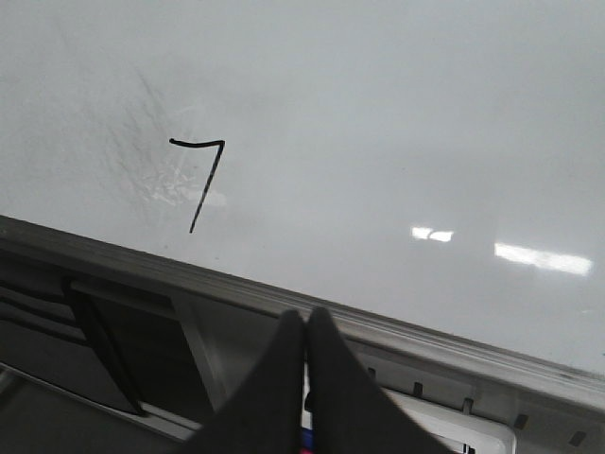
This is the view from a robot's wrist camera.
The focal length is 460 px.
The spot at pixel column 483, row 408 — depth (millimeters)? 371 mm
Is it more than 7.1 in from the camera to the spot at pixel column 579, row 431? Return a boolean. true
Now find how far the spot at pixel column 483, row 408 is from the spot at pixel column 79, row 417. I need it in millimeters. 1115 mm
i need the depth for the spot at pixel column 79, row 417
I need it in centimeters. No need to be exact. 116 cm
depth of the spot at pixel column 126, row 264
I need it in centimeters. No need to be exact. 35 cm
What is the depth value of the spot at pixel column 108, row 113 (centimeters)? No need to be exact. 36 cm
